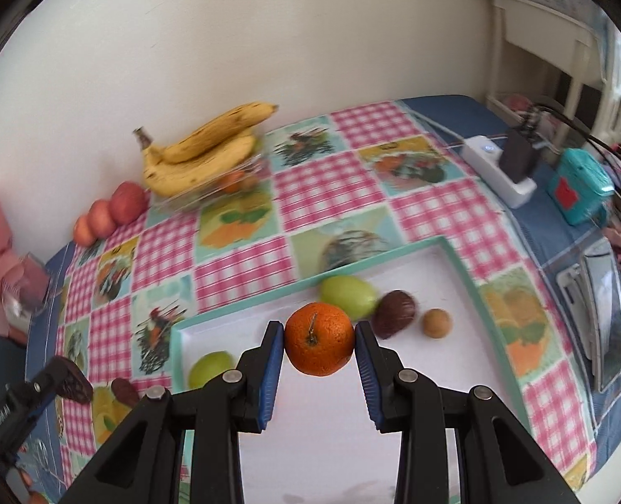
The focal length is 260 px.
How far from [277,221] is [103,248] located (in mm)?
384

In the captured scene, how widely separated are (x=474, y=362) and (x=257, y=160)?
0.322 meters

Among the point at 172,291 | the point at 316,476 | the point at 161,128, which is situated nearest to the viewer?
the point at 316,476

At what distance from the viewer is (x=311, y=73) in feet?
1.181

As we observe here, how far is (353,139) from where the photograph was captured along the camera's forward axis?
0.369m

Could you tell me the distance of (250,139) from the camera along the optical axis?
1.049 feet

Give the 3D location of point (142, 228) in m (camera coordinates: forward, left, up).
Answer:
(0.381, 0.298, 0.045)

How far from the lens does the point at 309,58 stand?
33.6 cm

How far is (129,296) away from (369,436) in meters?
0.353

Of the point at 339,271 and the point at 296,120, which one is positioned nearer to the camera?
the point at 339,271

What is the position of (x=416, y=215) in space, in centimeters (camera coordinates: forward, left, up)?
(26.4, -11.6, 4.2)

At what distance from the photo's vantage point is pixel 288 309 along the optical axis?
0.244 metres

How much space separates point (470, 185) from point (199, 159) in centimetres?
36.8

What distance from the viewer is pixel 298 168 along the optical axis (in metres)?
0.356

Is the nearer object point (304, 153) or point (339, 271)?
point (339, 271)

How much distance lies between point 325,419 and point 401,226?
20.7 cm

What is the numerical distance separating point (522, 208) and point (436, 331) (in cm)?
21.9

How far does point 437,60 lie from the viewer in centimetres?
35.0

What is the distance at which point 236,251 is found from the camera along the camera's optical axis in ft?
0.951

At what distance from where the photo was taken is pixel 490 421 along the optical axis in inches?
1.82

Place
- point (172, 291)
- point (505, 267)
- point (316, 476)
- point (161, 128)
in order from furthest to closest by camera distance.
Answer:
point (161, 128), point (172, 291), point (505, 267), point (316, 476)

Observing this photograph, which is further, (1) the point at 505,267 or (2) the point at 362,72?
(2) the point at 362,72

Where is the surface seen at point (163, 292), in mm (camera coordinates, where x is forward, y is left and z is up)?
(289, 191, -51)
